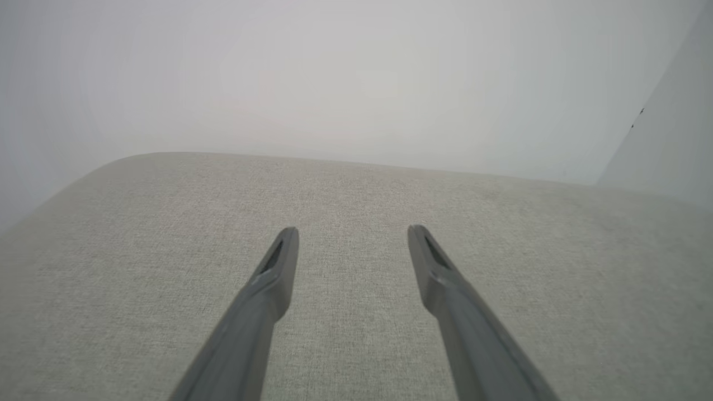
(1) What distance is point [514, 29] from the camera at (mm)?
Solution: 495 mm.
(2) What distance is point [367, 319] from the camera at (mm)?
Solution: 206 mm.
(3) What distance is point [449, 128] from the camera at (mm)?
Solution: 602 mm.
